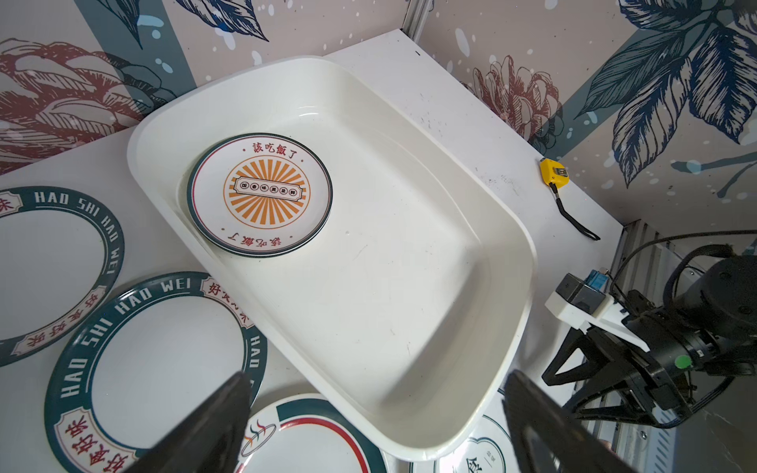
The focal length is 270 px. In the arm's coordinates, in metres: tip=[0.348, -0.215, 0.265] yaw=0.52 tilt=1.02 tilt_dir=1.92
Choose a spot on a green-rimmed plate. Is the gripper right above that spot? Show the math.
Green-rimmed plate: pixel (153, 352)
Going straight down, the gripper lands at: (329, 390)
Gap right in the image ≈ -0.173 m
Gap up in the image ≈ 0.034 m
Image right, in the arm's axes = (cos(yaw), sin(yaw)) = (cos(0.52), sin(0.52)) = (0.868, 0.497)
Image up, in the arm's axes = (-sin(yaw), cos(yaw)) = (-0.497, 0.868)
Move = gap right × image right + gap up × image up = -0.173 × (0.868, 0.497) + 0.034 × (-0.497, 0.868) = (-0.167, -0.056) m
Goal = tip + move = (0.348, -0.215) + (-0.167, -0.056) = (0.181, -0.271) m
Length of the move = √((-0.167)² + (-0.056)²) = 0.176 m
Lined up (within 0.02 m)? 0.176 ≥ 0.02, so no
